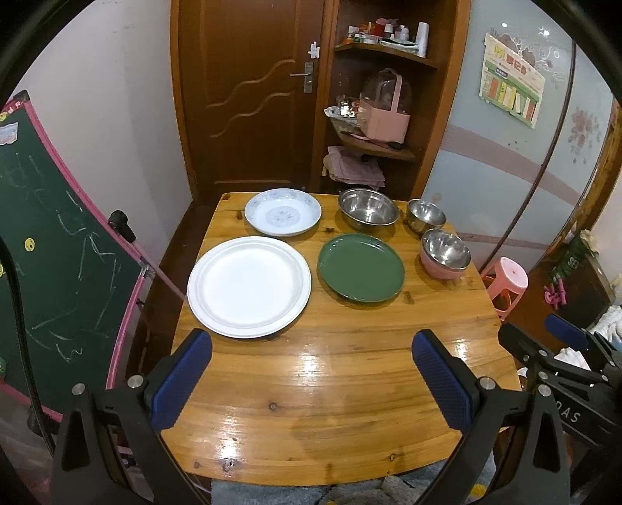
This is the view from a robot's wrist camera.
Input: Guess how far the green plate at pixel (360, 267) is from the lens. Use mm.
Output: 475 mm
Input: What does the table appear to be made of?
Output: It appears to be made of varnished wood.
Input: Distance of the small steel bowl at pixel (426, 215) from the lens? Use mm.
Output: 571 mm
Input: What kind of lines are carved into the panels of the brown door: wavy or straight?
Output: Wavy
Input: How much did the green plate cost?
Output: The photo doesn't show what the green plate cost, so I can't tell.
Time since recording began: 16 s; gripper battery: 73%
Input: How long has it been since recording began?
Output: 16 seconds
